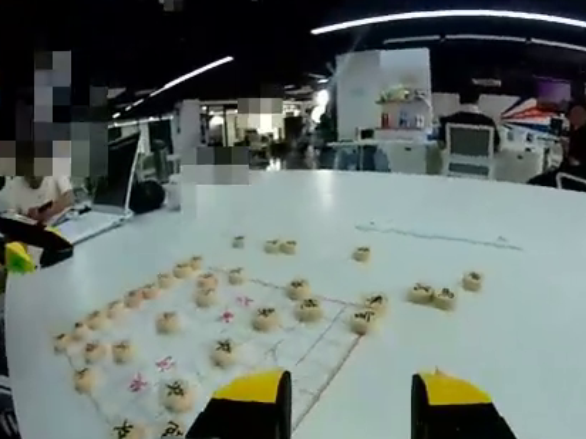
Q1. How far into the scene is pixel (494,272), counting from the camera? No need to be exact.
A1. The camera is 31 centimetres from pixel (494,272).

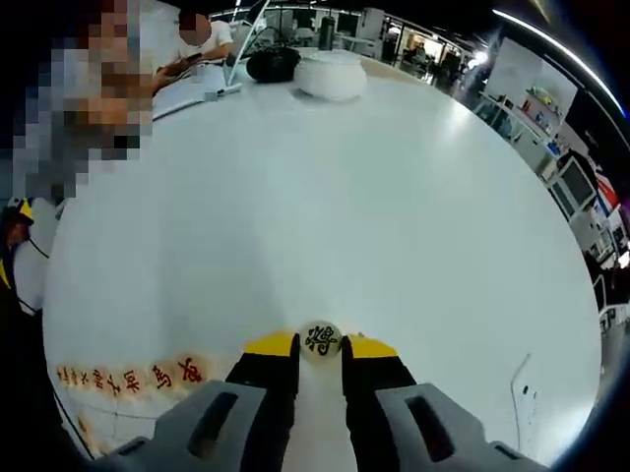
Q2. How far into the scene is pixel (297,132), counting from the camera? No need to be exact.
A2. The camera is 25 centimetres from pixel (297,132).

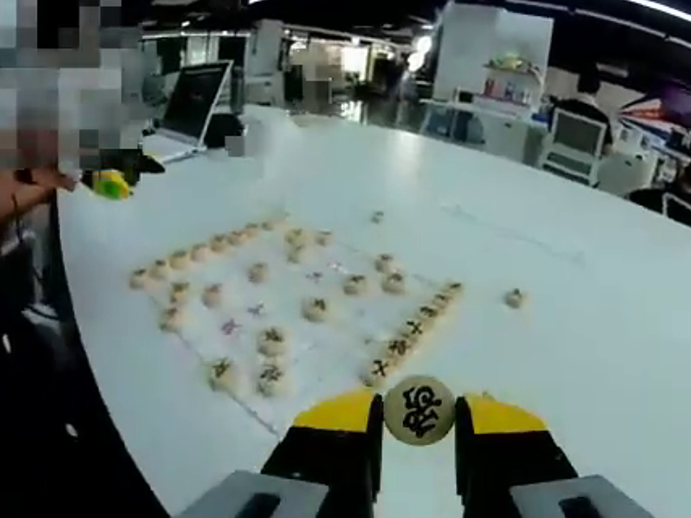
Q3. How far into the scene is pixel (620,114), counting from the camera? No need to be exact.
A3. The camera is 366 centimetres from pixel (620,114).

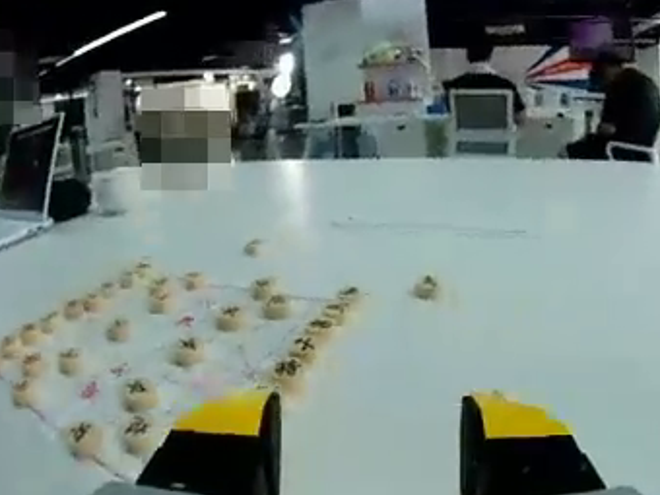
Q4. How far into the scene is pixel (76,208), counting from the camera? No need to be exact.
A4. The camera is 85 centimetres from pixel (76,208).

